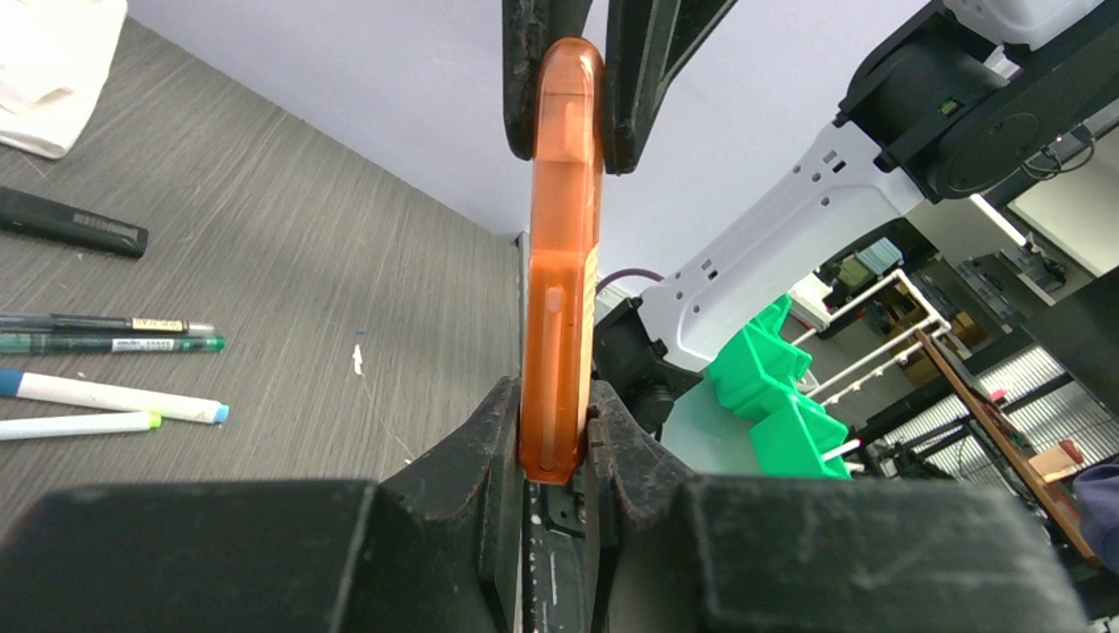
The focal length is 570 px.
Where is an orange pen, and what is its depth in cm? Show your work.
Location: (569, 104)
Opposite edges: (551, 483), (574, 38)
Span in pixels = sqrt((574 - 551)^2 + (483 - 38)^2) = 446 px
Physical span: about 8.4 cm
Depth = focal length * physical span / span in pixels = 570 * 8.4 / 446 = 10.7 cm
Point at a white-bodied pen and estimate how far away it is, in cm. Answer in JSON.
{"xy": [106, 422], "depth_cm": 28.8}
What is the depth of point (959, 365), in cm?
273.3
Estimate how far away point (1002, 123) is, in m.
0.300
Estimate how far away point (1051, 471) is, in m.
2.150
